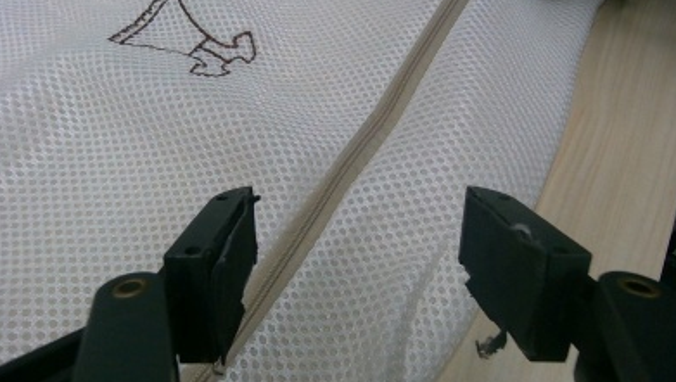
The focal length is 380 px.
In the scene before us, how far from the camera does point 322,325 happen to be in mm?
139

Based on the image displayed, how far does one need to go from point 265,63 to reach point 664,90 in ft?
0.703

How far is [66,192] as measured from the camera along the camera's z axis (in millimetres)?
166

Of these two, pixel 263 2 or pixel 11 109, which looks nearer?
pixel 11 109

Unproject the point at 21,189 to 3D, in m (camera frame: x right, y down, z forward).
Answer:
(-0.144, -0.001, 0.166)

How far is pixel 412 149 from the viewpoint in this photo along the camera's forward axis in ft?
0.571

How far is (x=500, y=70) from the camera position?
0.651ft

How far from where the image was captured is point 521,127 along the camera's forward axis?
0.183m

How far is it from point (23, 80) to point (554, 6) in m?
0.298

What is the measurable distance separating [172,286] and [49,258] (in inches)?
4.85

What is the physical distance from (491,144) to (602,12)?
13.8cm

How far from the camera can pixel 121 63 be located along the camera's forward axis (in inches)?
7.38

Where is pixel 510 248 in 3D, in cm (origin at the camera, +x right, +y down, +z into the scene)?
(3.6, 1.2, 8.0)

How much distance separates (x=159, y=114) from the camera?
175mm

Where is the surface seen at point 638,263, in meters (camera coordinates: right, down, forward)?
(0.124, 0.030, 0.157)

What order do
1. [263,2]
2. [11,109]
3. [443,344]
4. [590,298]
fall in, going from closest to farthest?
[590,298], [443,344], [11,109], [263,2]

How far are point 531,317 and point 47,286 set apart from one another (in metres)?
0.171

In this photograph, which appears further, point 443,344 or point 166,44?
point 166,44

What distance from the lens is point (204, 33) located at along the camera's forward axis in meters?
0.210

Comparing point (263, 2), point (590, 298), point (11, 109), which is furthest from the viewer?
point (263, 2)

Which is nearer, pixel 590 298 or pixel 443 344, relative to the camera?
pixel 590 298

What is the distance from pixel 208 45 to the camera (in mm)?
206

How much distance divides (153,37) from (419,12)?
153 millimetres
